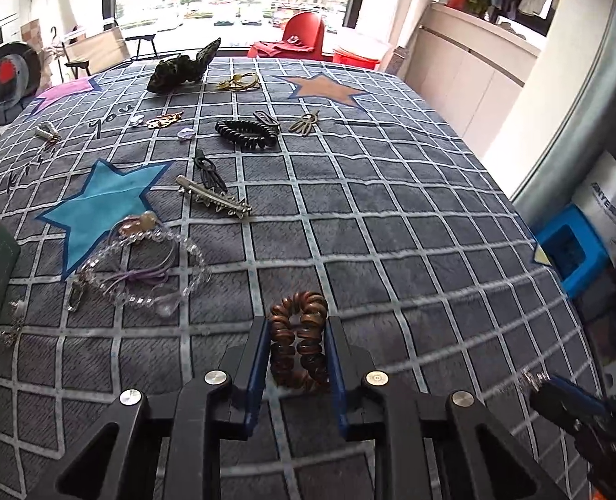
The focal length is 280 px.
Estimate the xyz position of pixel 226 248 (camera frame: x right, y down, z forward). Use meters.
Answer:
(-0.053, -0.001, 0.179)

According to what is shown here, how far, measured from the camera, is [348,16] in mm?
1527

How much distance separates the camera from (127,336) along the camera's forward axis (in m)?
0.132

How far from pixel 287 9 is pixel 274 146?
2.015 meters

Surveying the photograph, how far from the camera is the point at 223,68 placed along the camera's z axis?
0.391 m

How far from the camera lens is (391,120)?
341 millimetres

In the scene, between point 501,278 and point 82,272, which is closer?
point 82,272

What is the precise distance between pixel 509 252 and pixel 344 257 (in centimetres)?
18.6

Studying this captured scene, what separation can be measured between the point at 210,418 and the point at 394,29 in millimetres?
2276

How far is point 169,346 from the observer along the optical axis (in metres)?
0.135

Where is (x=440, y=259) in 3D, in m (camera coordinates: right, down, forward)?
(0.105, 0.007, 0.209)

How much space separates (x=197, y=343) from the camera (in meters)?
0.140

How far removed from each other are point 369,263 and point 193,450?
164 mm

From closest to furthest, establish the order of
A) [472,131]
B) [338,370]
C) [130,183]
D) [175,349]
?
[338,370] → [175,349] → [130,183] → [472,131]

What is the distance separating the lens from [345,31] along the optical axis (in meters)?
1.494

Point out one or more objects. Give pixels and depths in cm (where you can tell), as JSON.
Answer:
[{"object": "grey checked bedspread", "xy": [386, 223], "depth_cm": 22.1}, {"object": "brown spiral hair tie", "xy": [299, 342]}, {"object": "black spiral tie", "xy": [246, 134]}, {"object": "spiked metal clip", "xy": [214, 202], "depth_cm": 19.6}, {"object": "black clip", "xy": [210, 170], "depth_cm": 21.6}]

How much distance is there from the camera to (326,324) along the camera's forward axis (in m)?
0.112

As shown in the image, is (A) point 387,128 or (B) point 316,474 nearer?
(B) point 316,474
